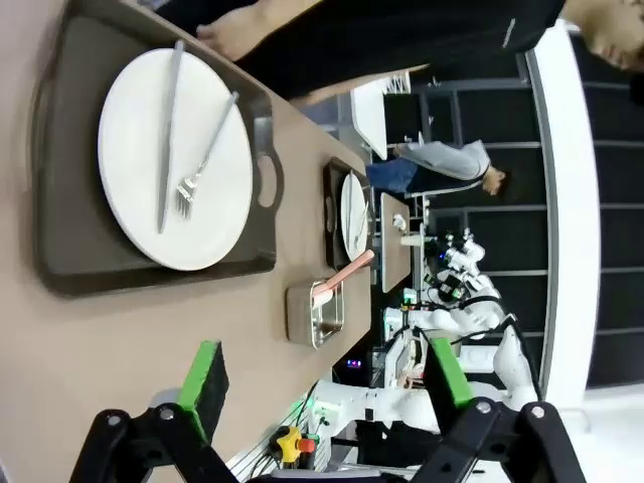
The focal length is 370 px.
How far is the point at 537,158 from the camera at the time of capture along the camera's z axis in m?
4.050

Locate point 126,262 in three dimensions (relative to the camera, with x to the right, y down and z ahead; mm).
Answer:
(-192, 15, 327)

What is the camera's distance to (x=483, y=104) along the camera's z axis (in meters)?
4.208

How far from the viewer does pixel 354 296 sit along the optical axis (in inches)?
42.47

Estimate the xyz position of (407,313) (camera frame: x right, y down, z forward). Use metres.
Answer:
(0.539, 0.410, 2.202)

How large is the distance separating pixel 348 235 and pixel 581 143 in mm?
4298

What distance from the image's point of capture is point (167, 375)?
1.217 ft

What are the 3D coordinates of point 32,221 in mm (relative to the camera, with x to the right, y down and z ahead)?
(-233, -21, 230)

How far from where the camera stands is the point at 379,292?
2.035 m

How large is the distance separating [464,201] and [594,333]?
2.575 meters

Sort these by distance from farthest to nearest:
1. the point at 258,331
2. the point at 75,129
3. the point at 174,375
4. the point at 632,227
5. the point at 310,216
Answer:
1. the point at 632,227
2. the point at 310,216
3. the point at 258,331
4. the point at 174,375
5. the point at 75,129

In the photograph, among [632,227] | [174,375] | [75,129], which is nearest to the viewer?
[75,129]

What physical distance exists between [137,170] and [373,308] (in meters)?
1.867

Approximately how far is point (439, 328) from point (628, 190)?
3.790 metres

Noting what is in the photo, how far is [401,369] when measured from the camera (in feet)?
8.127

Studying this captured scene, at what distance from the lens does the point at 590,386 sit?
12.946ft

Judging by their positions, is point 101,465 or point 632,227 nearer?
point 101,465

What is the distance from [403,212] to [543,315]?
3087 millimetres

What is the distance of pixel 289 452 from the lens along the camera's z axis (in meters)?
0.840

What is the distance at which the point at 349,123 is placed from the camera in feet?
4.102

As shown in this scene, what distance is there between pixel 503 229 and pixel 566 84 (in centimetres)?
213.1

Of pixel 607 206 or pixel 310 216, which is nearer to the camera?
pixel 310 216

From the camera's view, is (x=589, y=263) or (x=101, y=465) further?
(x=589, y=263)
